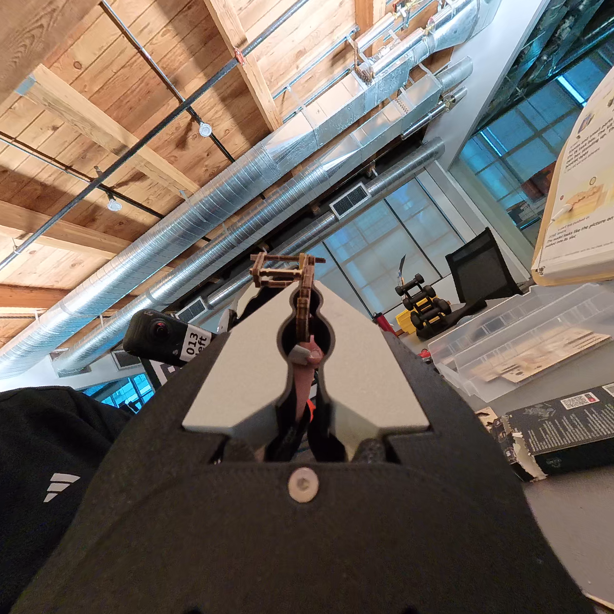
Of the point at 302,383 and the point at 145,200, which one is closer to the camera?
the point at 302,383

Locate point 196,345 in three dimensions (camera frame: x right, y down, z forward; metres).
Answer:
(-0.118, 0.041, 0.275)

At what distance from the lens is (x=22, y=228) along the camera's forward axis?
232.7 centimetres

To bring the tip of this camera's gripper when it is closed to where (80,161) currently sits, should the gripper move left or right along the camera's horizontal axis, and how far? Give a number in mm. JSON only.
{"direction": "left", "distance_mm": 2082}

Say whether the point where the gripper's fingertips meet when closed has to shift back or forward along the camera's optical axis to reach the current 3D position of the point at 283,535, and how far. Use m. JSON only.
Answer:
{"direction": "back", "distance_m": 0.109}

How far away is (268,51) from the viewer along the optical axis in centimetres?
239.1

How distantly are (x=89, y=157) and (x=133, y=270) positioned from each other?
47.94 inches

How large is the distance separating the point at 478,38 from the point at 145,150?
12.466 feet

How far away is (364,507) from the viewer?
0.046m

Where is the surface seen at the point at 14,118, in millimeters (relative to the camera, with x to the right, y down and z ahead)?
(-2136, -1375, 1882)

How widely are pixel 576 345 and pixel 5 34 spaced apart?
2.430 metres

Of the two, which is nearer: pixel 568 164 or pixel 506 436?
pixel 506 436

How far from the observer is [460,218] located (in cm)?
493.2

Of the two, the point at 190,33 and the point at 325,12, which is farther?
the point at 325,12

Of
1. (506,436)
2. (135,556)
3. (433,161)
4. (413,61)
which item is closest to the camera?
(135,556)

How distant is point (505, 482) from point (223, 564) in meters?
0.056

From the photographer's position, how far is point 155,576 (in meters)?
0.039

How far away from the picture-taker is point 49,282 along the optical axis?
3.430m

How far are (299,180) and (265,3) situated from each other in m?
1.550

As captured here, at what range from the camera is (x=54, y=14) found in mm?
1227

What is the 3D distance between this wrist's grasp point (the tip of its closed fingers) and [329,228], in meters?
5.014

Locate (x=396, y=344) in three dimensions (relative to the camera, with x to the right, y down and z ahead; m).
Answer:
(0.031, 0.013, 0.089)

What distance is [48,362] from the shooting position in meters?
4.153

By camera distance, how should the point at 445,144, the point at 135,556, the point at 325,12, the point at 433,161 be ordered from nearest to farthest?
the point at 135,556 → the point at 325,12 → the point at 445,144 → the point at 433,161

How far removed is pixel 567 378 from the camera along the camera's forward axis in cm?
40.5

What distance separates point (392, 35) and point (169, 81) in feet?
7.031

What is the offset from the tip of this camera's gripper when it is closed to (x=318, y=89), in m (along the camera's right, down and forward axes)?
(0.129, -2.542, 2.879)
